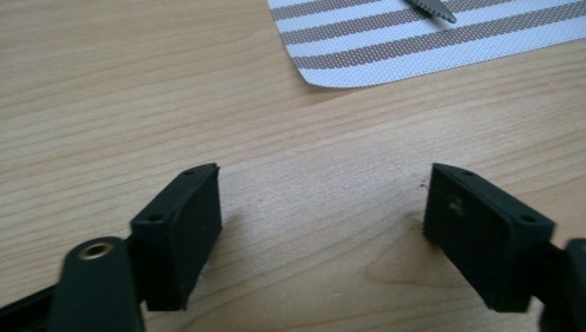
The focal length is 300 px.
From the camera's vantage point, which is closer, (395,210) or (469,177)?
(469,177)

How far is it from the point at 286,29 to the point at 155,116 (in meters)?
0.081

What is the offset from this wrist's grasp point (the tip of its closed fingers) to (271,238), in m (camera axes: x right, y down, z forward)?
(-0.017, 0.018, -0.008)

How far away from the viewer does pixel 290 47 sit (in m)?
0.152

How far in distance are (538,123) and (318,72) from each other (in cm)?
9.6

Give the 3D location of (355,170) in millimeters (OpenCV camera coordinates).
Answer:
(24, 2, 117)

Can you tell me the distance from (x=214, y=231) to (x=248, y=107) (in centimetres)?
6.1

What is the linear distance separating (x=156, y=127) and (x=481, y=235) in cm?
12.4

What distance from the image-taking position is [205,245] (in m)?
0.080

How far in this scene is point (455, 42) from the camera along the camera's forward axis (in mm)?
150

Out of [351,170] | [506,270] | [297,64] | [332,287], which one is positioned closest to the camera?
[506,270]

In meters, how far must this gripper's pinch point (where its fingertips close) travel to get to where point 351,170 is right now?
0.015

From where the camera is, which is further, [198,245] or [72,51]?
[72,51]

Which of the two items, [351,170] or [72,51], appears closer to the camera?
[351,170]

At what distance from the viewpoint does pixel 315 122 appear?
129 mm

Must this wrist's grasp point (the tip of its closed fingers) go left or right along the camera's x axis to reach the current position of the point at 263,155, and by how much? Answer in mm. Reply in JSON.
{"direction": "left", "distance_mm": 22}

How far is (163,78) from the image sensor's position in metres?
0.145

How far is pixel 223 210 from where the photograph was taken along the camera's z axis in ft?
0.363

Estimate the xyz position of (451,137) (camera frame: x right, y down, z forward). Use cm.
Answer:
(6.5, -1.2, 12.3)

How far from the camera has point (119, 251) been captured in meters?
0.060

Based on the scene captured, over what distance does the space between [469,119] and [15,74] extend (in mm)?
216

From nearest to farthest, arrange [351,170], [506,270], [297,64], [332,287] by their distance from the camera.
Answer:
[506,270] → [332,287] → [351,170] → [297,64]

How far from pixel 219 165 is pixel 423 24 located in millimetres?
129

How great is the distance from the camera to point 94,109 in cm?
13.6

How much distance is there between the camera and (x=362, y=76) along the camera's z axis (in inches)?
5.52

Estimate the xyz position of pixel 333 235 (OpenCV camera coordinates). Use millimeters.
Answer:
(14, 24, 105)

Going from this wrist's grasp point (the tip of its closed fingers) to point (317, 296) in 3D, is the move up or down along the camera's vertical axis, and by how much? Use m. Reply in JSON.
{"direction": "down", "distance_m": 0.034}
